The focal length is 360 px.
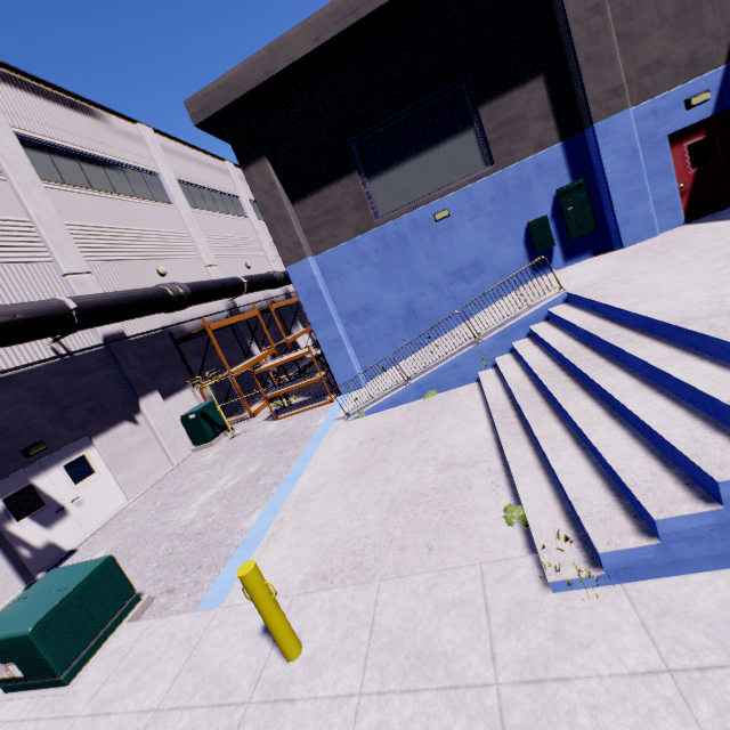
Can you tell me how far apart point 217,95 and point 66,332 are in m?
8.41

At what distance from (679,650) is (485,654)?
4.77 ft

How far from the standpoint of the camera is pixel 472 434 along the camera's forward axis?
7.20 m

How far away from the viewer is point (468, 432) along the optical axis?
24.0 ft

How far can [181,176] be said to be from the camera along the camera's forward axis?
2053cm

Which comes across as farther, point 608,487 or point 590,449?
point 590,449

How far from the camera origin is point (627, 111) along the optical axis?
387 inches

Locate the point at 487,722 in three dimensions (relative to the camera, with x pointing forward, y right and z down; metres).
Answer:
(2.80, 0.94, 2.74)

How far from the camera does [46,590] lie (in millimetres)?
5574

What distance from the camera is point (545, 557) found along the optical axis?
3.76 m

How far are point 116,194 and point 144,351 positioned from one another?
720cm

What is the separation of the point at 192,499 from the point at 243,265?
17.3 meters

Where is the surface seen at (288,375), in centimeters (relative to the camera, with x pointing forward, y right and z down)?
(2030, -428, 60)

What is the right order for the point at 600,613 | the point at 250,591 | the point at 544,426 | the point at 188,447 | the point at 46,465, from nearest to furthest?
1. the point at 600,613
2. the point at 250,591
3. the point at 544,426
4. the point at 46,465
5. the point at 188,447

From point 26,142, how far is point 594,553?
63.6ft

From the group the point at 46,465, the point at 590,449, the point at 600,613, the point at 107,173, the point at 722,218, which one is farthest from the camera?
the point at 107,173

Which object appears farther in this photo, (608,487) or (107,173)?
(107,173)

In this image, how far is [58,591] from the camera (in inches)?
212

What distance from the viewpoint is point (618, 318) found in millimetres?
6270

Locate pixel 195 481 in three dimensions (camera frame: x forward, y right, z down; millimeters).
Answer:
(11227, -5210, 3596)

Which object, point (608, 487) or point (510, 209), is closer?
point (608, 487)

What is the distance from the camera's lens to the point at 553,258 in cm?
1162

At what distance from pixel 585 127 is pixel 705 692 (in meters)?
12.6
